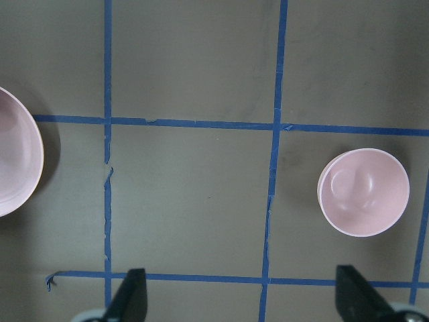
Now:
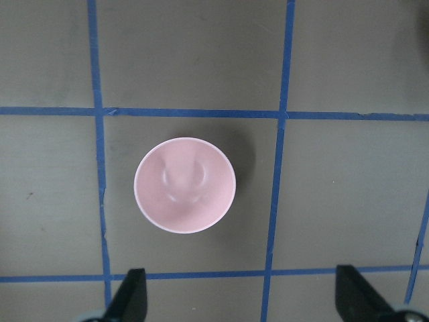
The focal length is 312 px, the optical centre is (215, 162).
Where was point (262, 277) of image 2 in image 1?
[408, 289]
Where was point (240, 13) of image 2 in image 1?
[406, 45]
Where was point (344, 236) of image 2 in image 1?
out of view
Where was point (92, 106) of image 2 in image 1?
[272, 122]
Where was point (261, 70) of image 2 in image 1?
[420, 93]
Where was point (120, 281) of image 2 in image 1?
[276, 284]
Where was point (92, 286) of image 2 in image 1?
[250, 288]
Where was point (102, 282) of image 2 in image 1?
[259, 284]
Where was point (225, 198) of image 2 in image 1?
[396, 206]
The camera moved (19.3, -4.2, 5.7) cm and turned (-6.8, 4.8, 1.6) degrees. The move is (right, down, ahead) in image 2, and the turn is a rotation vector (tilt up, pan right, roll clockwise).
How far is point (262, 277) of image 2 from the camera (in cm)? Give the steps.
Match in image 1: (408, 289)
Lens distortion: small
With the camera's turn undone = (408, 289) rotated by (6.8, -4.8, -1.6) degrees = (370, 238)
Disparity in x = 370 - 262 = 108 px
Pixels from centre = 370 - 215 = 155 px
Depth = (focal length × move right - pixels from centre × move ahead) / disparity = (312 × 19.3 - 155 × 5.7) / 108 = (6021.6 - 883.5) / 108 = 5138.1 / 108 = 47.6 cm
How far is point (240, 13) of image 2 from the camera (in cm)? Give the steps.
Match in image 1: (406, 45)
Lens distortion: small
With the camera's turn undone = (406, 45) rotated by (6.8, -4.8, -1.6) degrees = (377, 2)
Disparity in x = 377 - 240 = 137 px
Pixels from centre = 377 - 215 = 162 px
Depth = (focal length × move right - pixels from centre × move ahead) / disparity = (312 × 19.3 - 162 × 5.7) / 137 = (6021.6 - 923.4) / 137 = 5098.2 / 137 = 37.2 cm
